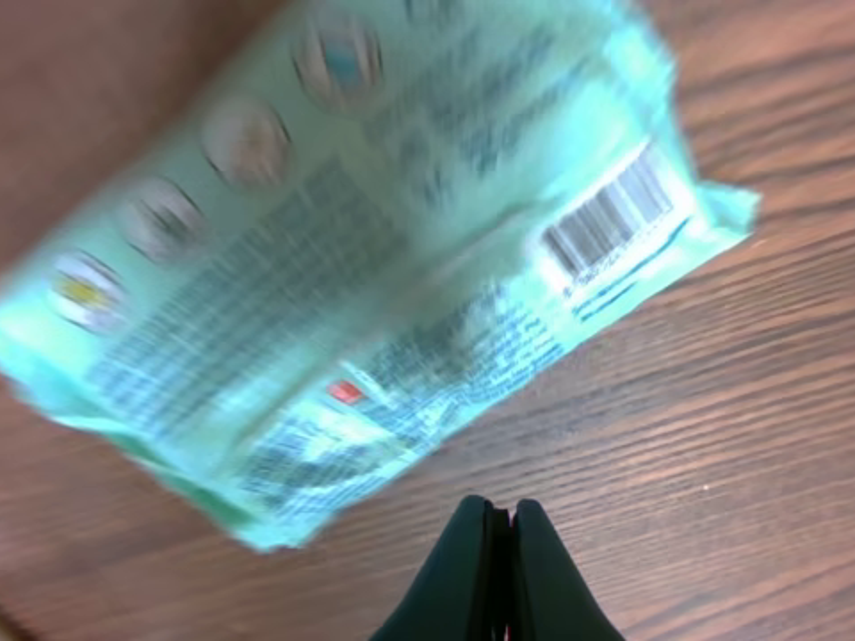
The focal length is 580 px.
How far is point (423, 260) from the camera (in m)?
0.11
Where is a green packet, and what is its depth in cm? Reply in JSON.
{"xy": [419, 202], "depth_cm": 10.4}
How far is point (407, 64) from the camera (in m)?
0.10
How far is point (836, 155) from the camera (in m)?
0.12
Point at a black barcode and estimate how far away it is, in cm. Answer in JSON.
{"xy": [629, 203], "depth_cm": 10.2}
